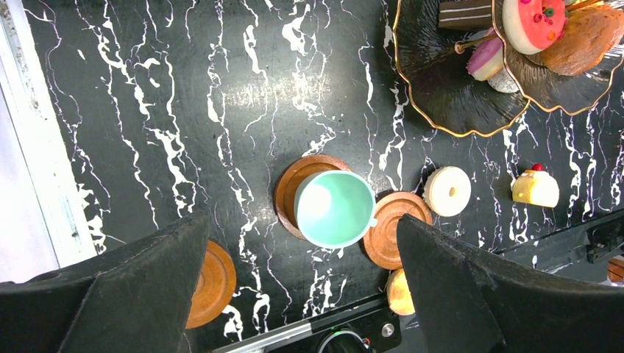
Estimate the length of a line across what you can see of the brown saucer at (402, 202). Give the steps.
Real size ≈ 10.7 cm
Opposite edges: (372, 259), (417, 195)
Apparent size = √((417 − 372)² + (259 − 195)²) = 78 px
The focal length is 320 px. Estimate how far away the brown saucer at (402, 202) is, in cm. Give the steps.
Depth = focal length × real size / apparent size = 320 × 10.7 / 78 = 43.9 cm
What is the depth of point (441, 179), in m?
0.43
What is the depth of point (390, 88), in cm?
41.7
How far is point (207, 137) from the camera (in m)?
0.36
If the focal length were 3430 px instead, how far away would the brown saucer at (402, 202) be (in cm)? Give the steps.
Depth = focal length × real size / apparent size = 3430 × 10.7 / 78 = 470.5 cm
